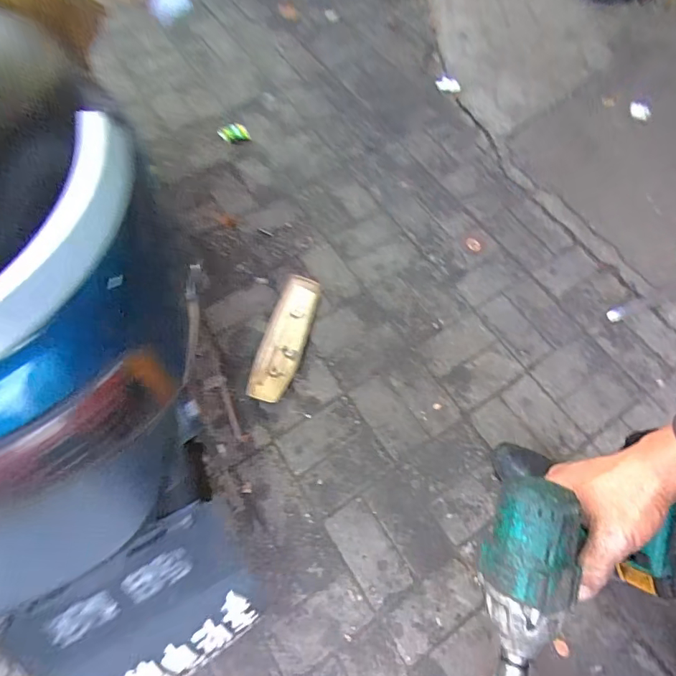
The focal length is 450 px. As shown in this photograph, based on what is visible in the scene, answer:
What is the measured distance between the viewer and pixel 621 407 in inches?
41.92

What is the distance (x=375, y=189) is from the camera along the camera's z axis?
4.412 ft

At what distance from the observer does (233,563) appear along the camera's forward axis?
489mm

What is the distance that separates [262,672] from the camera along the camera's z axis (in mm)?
825

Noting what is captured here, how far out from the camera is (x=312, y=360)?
109.5 centimetres

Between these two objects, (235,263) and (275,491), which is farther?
(235,263)

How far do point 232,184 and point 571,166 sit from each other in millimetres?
1023

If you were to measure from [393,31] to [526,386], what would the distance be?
141.4 centimetres

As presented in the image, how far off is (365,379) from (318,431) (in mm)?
166

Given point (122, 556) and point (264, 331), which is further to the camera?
point (264, 331)

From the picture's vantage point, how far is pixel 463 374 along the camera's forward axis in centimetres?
109.9

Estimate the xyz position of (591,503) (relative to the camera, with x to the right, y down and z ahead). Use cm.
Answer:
(19.2, 12.5, 34.1)

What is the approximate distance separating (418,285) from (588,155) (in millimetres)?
711

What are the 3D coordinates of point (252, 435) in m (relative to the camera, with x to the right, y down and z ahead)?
(-0.190, 0.219, 1.009)

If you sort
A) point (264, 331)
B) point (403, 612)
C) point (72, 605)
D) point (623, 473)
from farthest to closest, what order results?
point (264, 331) → point (403, 612) → point (72, 605) → point (623, 473)

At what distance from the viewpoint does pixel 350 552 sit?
2.983ft

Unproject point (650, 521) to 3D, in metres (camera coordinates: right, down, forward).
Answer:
(0.224, 0.131, 0.323)

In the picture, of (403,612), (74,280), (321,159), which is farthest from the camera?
(321,159)

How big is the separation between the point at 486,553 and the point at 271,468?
2.301ft

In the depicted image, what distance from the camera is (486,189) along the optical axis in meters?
1.367

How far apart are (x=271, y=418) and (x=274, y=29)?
1.448 m

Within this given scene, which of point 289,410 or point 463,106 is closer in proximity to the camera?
point 289,410

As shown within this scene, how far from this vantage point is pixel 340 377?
107.7 centimetres
